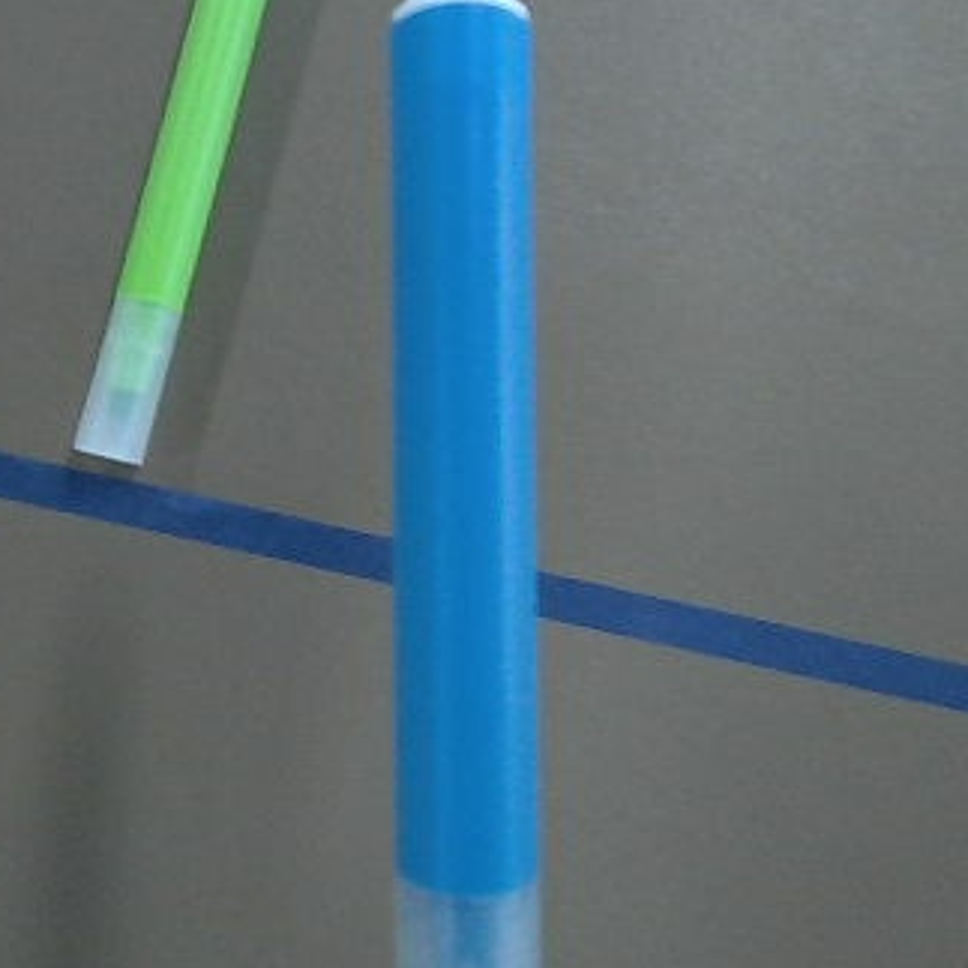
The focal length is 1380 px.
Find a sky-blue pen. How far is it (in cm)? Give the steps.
Pixel: (460, 25)
Endpoints: (395, 517), (533, 516)
Apparent span = √((533 - 395)² + (517 - 516)²) = 138 px
Actual span ≈ 1.4 cm
Depth = focal length · actual span / apparent span = 1380 · 1.4 / 138 = 14.0 cm
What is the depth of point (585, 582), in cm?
30.5
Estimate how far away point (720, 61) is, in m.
0.320
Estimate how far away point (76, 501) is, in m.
0.306
